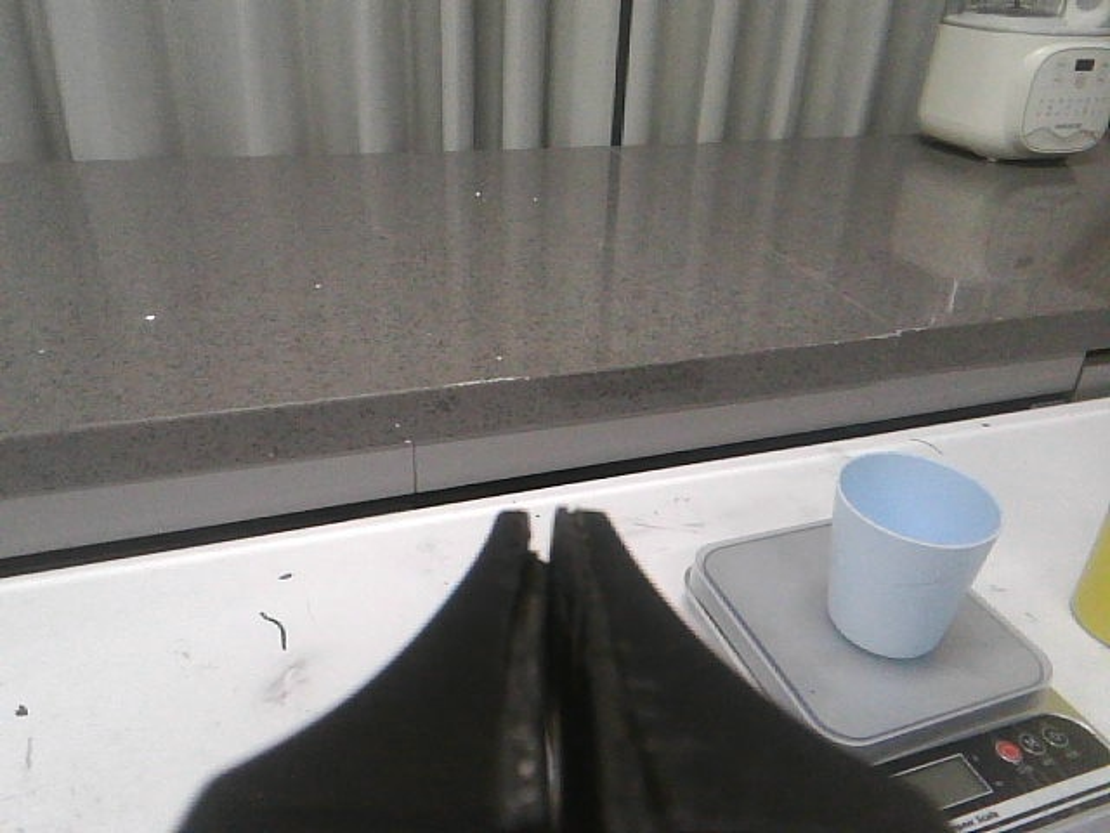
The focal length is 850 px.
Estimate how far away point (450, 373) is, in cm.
57.1
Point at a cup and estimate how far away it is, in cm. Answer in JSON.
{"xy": [911, 552], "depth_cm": 38.9}
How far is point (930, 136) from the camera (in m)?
1.26
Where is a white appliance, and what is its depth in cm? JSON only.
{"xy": [1024, 73], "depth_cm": 109.2}
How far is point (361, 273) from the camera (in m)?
0.73
